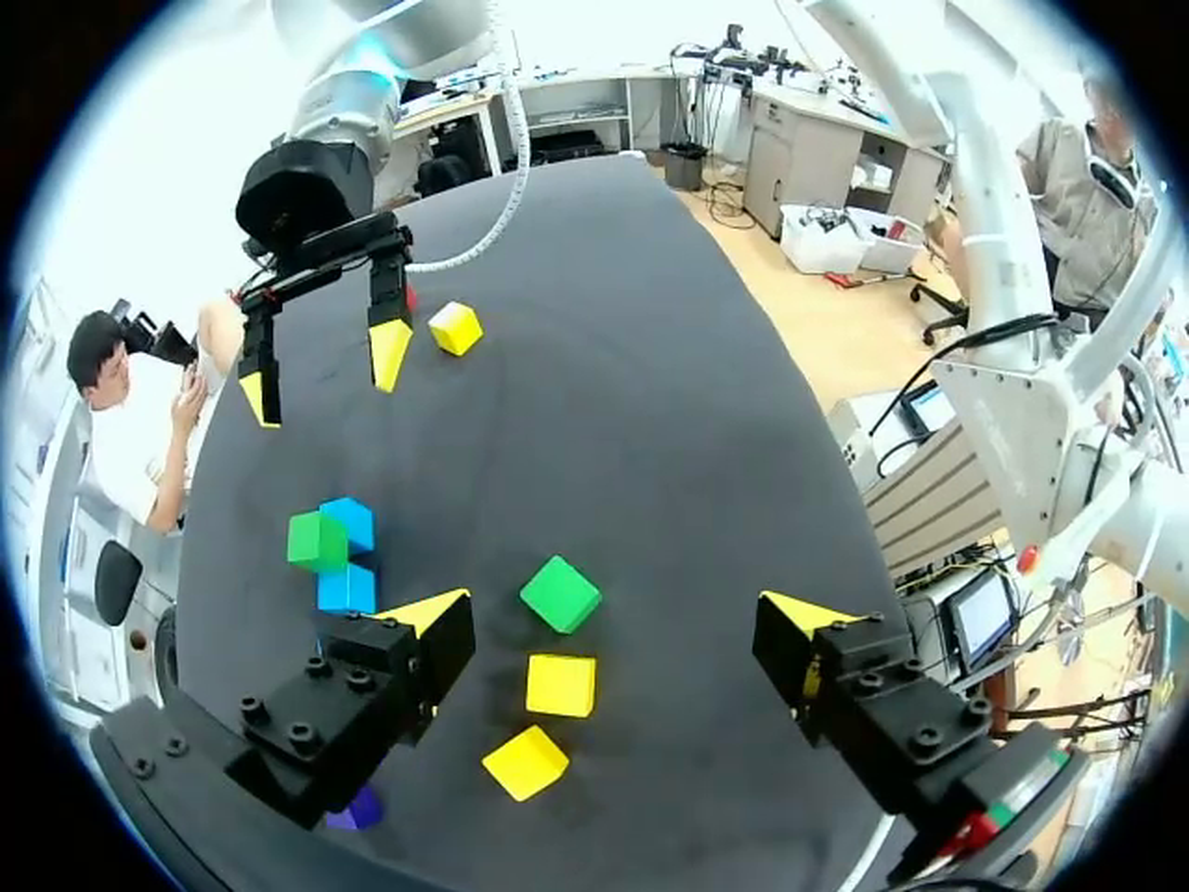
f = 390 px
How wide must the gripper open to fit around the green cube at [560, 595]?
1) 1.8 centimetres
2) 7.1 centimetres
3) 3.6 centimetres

3

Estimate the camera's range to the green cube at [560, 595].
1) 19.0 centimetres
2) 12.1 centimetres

1

